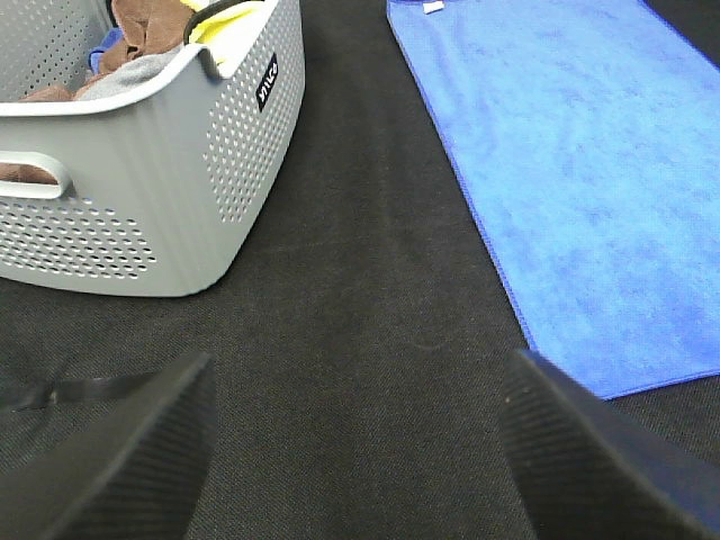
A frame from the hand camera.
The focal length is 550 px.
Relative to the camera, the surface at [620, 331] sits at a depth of 41 cm.
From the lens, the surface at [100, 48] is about 59 cm away.
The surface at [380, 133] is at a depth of 56 cm.
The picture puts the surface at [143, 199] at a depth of 35 cm.
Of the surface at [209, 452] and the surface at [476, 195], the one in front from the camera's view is the surface at [209, 452].
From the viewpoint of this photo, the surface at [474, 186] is 51 cm away.
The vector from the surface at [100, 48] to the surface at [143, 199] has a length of 33 cm.
